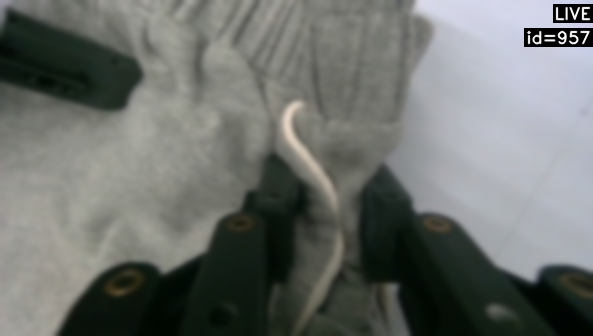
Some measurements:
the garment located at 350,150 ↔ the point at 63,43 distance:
82 mm
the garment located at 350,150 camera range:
76 mm
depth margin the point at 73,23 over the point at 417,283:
41 mm
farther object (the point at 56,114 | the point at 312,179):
the point at 56,114
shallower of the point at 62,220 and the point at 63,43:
the point at 63,43
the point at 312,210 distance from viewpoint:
84 mm
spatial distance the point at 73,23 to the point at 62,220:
68 mm
